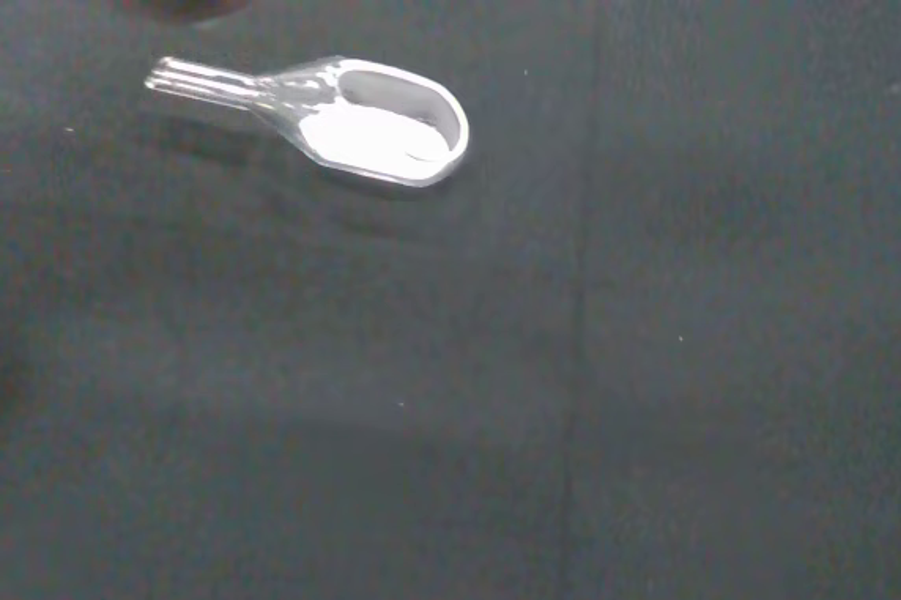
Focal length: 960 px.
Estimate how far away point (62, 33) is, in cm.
33.3
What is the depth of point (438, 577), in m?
0.274
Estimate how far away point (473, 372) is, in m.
0.301
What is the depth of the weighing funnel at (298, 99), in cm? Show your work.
Physical size ≈ 11.1 cm
Opposite edges: (156, 59), (467, 148)
Apparent size = √((467 − 156)² + (148 − 59)²) = 323 px
Depth = focal length × physical size ÷ apparent size = 960 × 11.1 ÷ 323 = 33.0 cm
